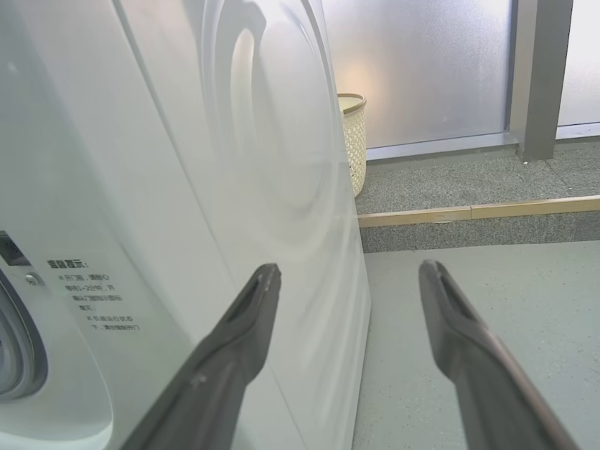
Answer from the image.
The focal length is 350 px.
1. What's the camera depth reading for the machine located at column 129, row 180 (cm)?
~16.6 centimetres.
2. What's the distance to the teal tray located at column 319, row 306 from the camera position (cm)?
No teal tray in view.
